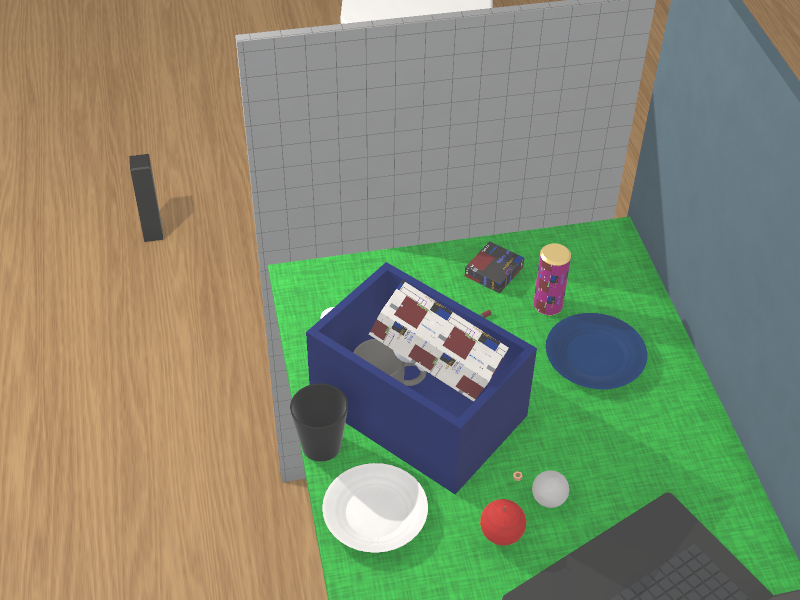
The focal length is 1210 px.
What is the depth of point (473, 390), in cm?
185.0
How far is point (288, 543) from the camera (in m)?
2.798
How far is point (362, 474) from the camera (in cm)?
189.0
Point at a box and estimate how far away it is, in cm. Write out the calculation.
Location: (494, 267)
Edges: (475, 257), (514, 276)
Span in pixels = √((514 − 475)² + (276 − 257)²) = 43 px
Real span ≈ 8.2 cm
Depth = focal length × real span / span in pixels = 1210 × 8.2 / 43 = 230.7 cm
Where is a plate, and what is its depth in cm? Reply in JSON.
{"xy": [375, 507], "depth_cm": 186.0}
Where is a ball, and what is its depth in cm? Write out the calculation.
Location: (550, 489)
Edges: (532, 489), (568, 489)
Span in pixels = 568 − 532 = 36 px
Real span ≈ 5.4 cm
Depth = focal length × real span / span in pixels = 1210 × 5.4 / 36 = 181.5 cm
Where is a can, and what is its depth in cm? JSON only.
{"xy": [552, 279], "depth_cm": 207.6}
